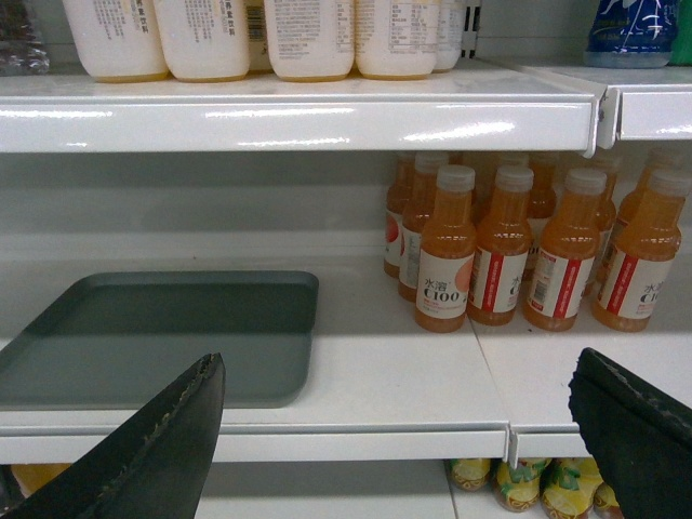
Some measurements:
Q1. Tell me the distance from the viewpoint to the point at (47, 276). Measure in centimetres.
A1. 66.3

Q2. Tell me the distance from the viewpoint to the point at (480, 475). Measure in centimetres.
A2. 62.7

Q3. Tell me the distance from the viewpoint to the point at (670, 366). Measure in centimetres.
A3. 49.1

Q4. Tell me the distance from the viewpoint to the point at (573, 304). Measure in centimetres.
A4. 52.5

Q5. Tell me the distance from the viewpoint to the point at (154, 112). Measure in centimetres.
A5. 25.8

